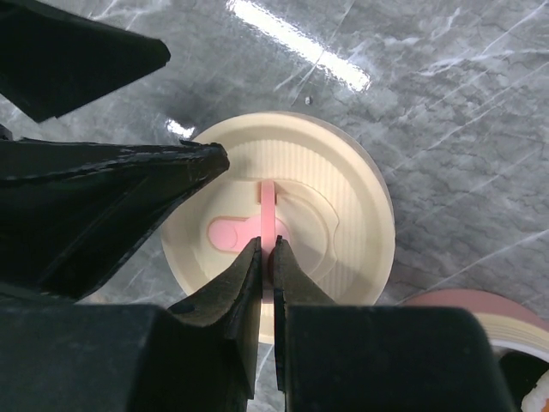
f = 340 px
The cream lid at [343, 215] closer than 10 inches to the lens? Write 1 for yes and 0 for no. 1
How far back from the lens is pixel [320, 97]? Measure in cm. 20.7 centimetres, roughly.
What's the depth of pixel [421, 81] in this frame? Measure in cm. Roughly 19.1 centimetres from the viewpoint.
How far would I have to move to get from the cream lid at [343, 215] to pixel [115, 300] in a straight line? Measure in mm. My estimate is 223 millimetres.
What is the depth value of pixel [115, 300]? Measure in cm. I'd estimate 28.1 centimetres.
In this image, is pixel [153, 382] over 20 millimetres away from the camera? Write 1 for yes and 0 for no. 1
